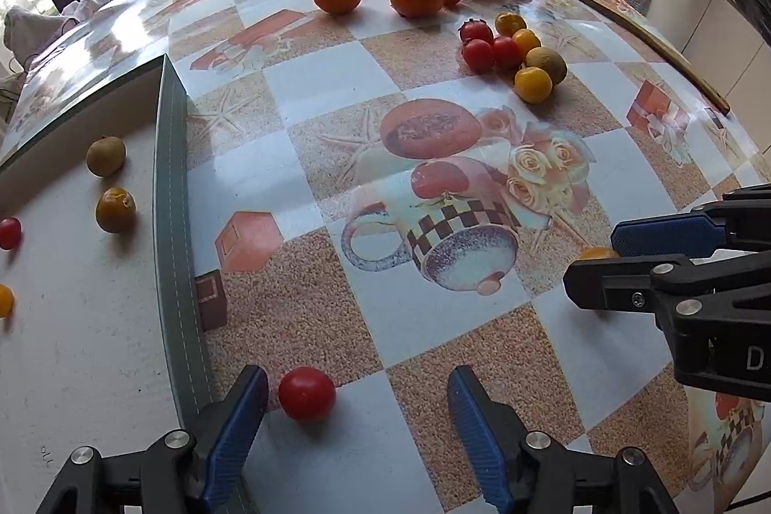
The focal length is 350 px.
Checking: how far is the white tray located at <72, 347> from my camera right now? I need it in millimeters. No need to be exact. Answer in JSON.

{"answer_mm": 130}

Grasp planning: width of the red cherry tomato located at <306, 393>? I need it in millimeters. No need to be exact. Answer in JSON.

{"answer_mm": 21}

Using depth, how far is the red cherry tomato located at <306, 393> from the white tray located at <72, 347>? I need it in millimeters. No need to be exact. Answer in JSON.

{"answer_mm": 129}

